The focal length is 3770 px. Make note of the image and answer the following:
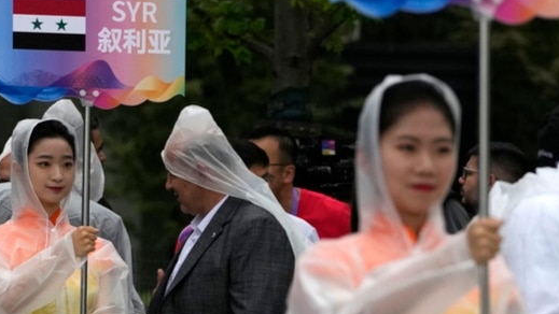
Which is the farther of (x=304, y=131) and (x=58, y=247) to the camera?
(x=304, y=131)

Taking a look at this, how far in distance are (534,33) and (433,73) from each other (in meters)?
13.8

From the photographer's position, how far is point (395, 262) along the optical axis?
9.46 meters

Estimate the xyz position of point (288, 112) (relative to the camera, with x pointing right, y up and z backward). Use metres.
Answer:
(0.06, 0.29, -24.45)

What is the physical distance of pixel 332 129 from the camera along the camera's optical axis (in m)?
43.9

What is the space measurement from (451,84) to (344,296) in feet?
82.6

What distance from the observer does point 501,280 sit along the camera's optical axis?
9840mm

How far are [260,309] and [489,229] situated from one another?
5.41 metres

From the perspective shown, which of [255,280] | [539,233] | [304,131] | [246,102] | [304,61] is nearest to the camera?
[539,233]

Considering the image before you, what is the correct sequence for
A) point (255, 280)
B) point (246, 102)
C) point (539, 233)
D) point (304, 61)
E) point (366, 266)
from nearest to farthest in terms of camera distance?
point (366, 266)
point (539, 233)
point (255, 280)
point (304, 61)
point (246, 102)

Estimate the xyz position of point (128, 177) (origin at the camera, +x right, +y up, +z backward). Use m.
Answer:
(-1.92, -0.27, -48.14)

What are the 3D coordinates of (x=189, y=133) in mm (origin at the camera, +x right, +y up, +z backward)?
(-375, 96, -15666)

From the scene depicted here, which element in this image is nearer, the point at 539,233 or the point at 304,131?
the point at 539,233

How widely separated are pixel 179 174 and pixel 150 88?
1.07 meters

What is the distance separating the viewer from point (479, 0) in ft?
32.8

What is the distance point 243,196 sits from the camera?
15.5 m

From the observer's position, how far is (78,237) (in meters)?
15.1

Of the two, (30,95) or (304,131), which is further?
(304,131)

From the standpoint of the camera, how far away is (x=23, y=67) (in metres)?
16.4

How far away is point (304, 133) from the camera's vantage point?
22220 mm

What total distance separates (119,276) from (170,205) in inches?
1201

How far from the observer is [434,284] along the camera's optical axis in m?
9.41

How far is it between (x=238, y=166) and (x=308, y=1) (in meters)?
9.87
